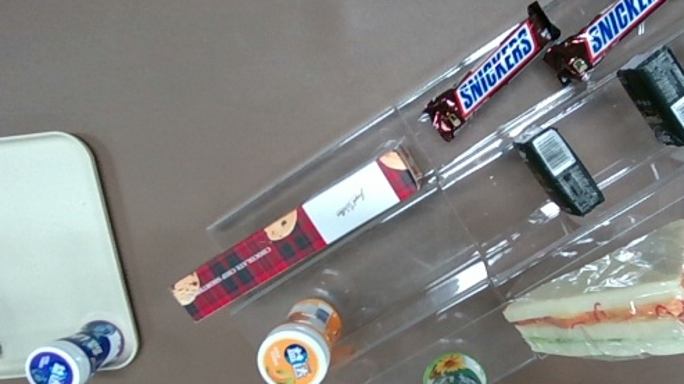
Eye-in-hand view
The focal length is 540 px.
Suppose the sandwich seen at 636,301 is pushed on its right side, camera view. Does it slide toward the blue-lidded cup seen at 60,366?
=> Yes
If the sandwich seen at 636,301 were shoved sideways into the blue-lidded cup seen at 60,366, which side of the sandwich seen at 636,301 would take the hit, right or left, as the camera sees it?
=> Left
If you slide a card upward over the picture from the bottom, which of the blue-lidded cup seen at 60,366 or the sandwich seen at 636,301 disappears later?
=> The sandwich
